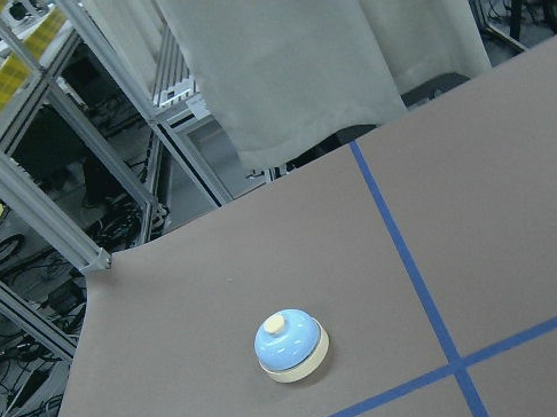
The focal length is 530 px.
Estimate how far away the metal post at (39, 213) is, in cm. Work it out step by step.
Actual size ≈ 3.8 cm
Endpoints: (29, 224), (52, 201)
Apparent size = √((52 − 29)² + (224 − 201)²) = 33 px
Depth = focal length × actual size ÷ apparent size = 530 × 3.8 ÷ 33 = 61.0 cm
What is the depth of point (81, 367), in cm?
61.5
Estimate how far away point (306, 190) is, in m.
0.679
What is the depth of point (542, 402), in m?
0.365
